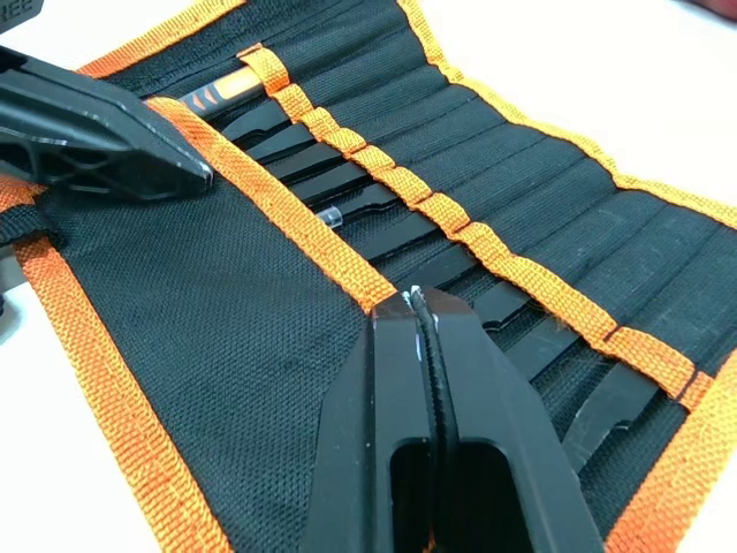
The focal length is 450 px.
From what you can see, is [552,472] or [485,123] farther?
[485,123]

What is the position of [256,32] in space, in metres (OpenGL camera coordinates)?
(-0.042, 0.090, -0.167)

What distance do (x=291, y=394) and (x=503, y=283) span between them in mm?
58

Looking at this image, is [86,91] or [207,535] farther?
[86,91]

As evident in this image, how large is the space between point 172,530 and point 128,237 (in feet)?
0.252

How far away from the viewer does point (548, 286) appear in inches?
4.27

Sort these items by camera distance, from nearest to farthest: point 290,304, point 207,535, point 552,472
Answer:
point 552,472 < point 207,535 < point 290,304

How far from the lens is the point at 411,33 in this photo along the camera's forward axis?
181 millimetres

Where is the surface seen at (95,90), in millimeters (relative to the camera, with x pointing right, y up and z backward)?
(-77, 51, -125)

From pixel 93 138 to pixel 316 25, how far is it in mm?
95

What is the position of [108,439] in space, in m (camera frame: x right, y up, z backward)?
(-0.051, -0.032, -0.087)

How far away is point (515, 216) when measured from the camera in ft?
0.410

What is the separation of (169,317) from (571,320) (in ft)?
0.306

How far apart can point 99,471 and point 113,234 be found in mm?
64

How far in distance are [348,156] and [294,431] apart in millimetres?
88

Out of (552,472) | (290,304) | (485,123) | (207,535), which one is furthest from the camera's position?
(485,123)

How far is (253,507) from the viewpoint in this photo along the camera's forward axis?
8.0cm

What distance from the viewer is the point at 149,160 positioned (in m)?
0.120

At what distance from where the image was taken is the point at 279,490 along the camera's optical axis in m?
0.082

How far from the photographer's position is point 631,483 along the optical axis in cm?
8.1

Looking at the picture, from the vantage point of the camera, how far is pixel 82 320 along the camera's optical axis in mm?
106

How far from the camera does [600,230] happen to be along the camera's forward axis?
0.398 ft

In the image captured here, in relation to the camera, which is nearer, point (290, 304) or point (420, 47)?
point (290, 304)
